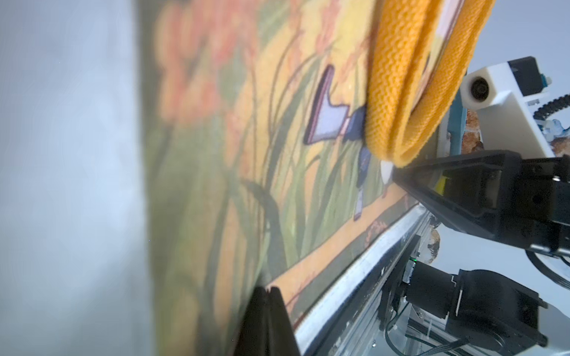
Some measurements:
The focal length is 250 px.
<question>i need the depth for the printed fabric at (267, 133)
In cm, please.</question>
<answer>about 6.9 cm</answer>
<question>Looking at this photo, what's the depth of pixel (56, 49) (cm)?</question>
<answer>about 3.3 cm</answer>
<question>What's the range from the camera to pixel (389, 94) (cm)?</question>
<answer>about 10.4 cm</answer>
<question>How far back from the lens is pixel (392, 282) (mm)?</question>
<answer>about 369 mm</answer>
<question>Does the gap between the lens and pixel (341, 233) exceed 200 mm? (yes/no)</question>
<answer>no</answer>
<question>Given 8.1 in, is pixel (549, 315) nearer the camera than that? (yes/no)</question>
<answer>no</answer>
